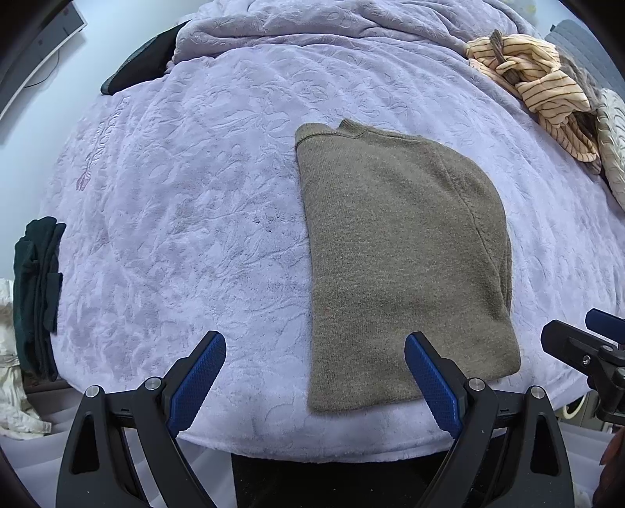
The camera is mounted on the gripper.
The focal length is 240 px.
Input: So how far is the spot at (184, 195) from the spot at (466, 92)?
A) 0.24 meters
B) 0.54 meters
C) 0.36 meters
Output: B) 0.54 meters
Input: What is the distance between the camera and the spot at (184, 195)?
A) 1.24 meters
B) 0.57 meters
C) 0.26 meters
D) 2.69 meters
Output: C) 0.26 meters
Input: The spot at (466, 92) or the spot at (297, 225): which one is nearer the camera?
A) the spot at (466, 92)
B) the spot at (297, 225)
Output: B) the spot at (297, 225)
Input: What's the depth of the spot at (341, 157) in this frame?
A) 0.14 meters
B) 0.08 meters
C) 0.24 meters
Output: C) 0.24 meters
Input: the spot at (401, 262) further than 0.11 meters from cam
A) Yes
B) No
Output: A) Yes
